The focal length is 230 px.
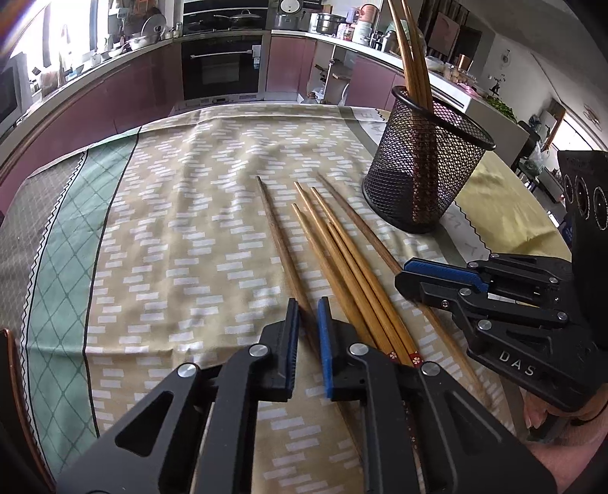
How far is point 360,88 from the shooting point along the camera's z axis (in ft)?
3.564

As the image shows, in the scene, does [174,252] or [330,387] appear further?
[174,252]

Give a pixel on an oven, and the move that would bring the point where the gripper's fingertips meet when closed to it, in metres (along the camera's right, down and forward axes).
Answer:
(222,65), offset (-0.784, -1.720, 1.466)

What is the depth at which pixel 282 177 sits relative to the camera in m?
0.198

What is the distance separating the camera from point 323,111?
28.6 cm

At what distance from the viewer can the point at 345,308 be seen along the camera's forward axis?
0.434 ft

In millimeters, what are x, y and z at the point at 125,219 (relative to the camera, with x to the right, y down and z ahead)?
(-144, -21, 145)

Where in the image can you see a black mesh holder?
(426,167)

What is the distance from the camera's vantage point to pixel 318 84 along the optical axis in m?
1.633

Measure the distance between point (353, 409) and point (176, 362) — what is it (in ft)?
0.319

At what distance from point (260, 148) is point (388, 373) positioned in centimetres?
21.7

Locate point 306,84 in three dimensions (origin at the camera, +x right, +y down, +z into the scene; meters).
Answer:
(-0.004, -1.528, 1.848)

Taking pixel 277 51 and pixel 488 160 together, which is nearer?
pixel 488 160

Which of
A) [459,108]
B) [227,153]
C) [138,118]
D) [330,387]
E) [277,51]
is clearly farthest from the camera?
[277,51]

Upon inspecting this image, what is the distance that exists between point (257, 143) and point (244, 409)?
229 mm

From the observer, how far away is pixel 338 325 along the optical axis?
0.329 ft

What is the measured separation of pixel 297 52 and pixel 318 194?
235.1cm

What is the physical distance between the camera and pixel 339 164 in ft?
0.729

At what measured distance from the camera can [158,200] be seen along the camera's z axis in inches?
6.33

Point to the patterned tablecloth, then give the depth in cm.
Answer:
[190, 228], 15.1 cm
